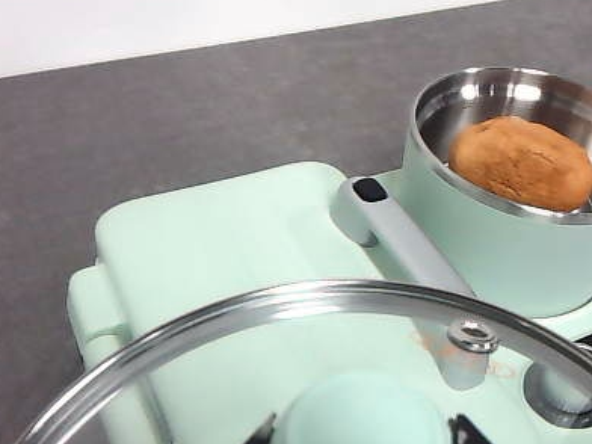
- pixel <467, 200> camera depth: 0.38 m
- sensor-to-pixel <124, 0> distance: 0.69 m
- farther target (pixel <295, 342>, pixel <346, 89>): pixel <346, 89>
- depth at pixel <206, 278>: 0.39 m
- pixel <162, 360> distance from viewpoint: 0.18 m
- pixel <397, 381> distance to camera: 0.11 m
